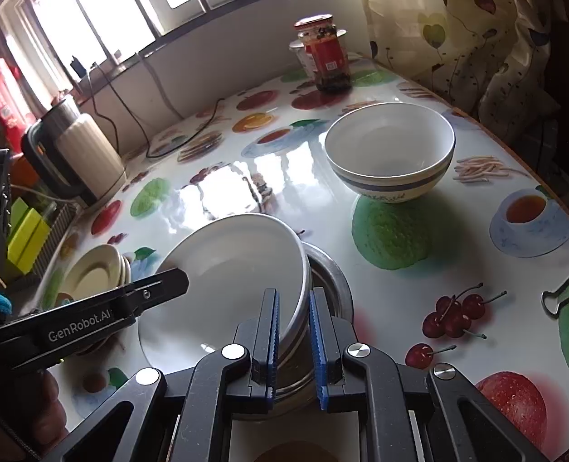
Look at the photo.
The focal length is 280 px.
[request] Find which of point (265, 140) and point (463, 308) lies farther from the camera.
[A] point (463, 308)
[B] point (265, 140)
[reply] [B]
[request] How far is point (96, 36) from where the picture was taken?
[A] 17.9 inches
[B] 11.5 inches
[C] 44.0 inches
[D] 28.1 inches
[reply] [A]
[request] Work out which of point (415, 148) and point (120, 212) is closer to the camera.
[A] point (120, 212)
[B] point (415, 148)
[reply] [B]
[request] Okay, point (436, 20) versus point (386, 134): which one's closer to the camera?
[A] point (386, 134)
[B] point (436, 20)
[reply] [A]
[request] Estimate the true distance between point (265, 140) and point (463, 308).
[A] 13.4 inches
[B] 22.1 inches
[reply] [A]
